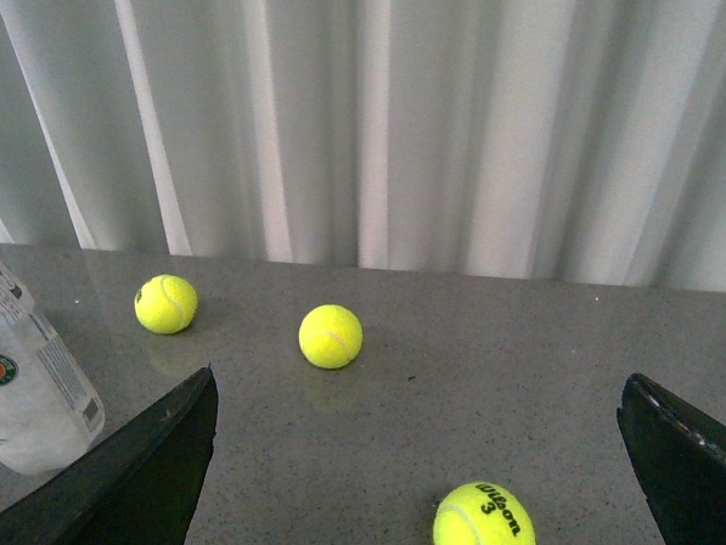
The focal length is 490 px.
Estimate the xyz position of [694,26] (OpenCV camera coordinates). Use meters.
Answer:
(0.354, -0.263, 0.508)

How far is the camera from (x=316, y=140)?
64.6 cm

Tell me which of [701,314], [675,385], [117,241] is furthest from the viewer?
[117,241]

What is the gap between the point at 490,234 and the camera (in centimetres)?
67.4

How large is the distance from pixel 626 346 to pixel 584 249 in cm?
17.3

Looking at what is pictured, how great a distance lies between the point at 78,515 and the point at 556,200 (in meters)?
0.682

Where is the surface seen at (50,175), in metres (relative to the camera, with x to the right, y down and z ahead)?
(-0.458, -0.142, 0.713)

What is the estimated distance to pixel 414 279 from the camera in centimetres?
68.7

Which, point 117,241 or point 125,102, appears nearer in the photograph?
point 125,102

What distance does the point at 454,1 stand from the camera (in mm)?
546

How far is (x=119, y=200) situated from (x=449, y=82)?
0.508 m

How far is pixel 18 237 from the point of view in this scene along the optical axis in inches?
29.97

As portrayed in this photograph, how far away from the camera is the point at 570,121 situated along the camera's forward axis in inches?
23.59

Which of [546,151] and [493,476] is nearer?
[493,476]

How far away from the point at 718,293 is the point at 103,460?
79.7cm

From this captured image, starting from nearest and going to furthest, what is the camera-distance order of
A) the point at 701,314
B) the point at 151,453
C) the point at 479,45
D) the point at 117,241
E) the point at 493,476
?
the point at 151,453
the point at 493,476
the point at 479,45
the point at 701,314
the point at 117,241

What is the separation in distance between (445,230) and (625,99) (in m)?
0.278

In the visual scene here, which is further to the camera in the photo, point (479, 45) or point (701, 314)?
point (701, 314)

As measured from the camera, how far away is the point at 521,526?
30.5cm

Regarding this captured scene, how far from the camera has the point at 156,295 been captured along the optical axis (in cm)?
54.5

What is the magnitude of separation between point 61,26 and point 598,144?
0.688 m

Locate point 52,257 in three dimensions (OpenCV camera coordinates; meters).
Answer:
(-0.467, -0.023, 0.732)

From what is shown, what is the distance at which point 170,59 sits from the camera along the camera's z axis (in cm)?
59.2
